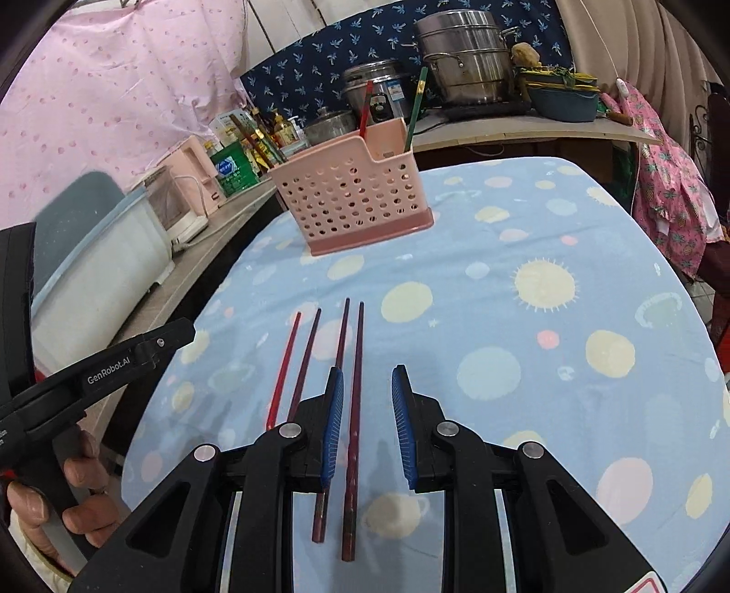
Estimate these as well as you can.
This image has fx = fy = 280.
**Tell me the distance from the camera to the spot at pixel [589, 385]. [mm] No need to be exact.**
150 mm from the camera.

**how far away is the spot at pixel [332, 345] from the camera in this shot
[mm] No need to be exact.**
Roughly 271 mm.

**how far the spot at pixel [589, 385] from the spot at pixel [407, 489]
[mm] No need to be exact.**
Roughly 147 mm in a straight line.

**How far is the spot at pixel [407, 489] from where the picture was taken in mm? No need to be exact.**
It's 155 mm away.

**Depth comparison between the spot at pixel [148, 430] and the spot at pixel [217, 309]: which is farther?**
It would be the spot at pixel [217, 309].

**i need the depth for the spot at pixel [317, 225]
[mm] No need to be exact.**
It's roughly 378 mm from the lens.

**What's the depth of the spot at pixel [430, 282] in this frame in mm? No need to be exact.**
283 mm or so.

